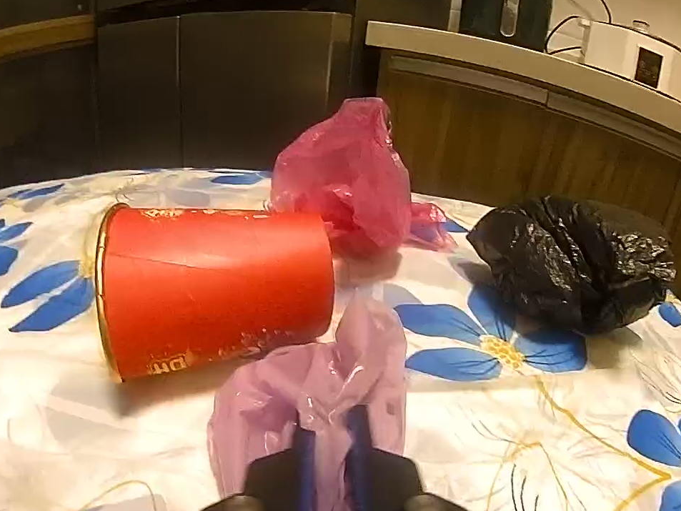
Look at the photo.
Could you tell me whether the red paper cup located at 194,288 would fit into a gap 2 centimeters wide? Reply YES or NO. NO
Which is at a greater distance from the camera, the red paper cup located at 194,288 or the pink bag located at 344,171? the pink bag
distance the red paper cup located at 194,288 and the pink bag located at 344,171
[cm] 11.9 centimeters
